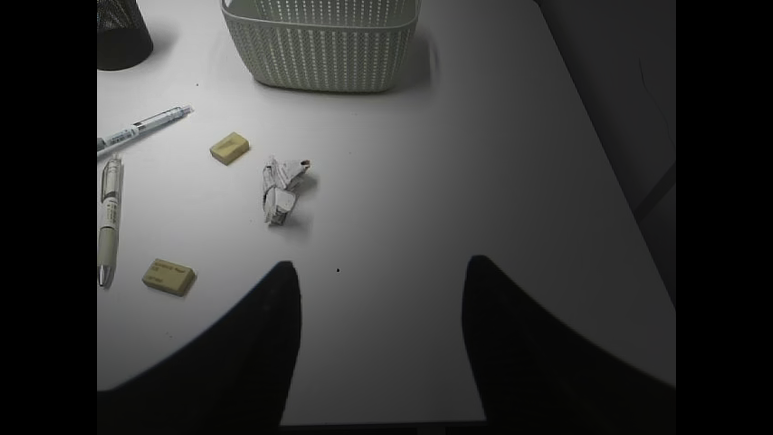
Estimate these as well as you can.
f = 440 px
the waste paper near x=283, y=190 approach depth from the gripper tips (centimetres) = 25.7
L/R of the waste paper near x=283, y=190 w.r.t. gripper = left
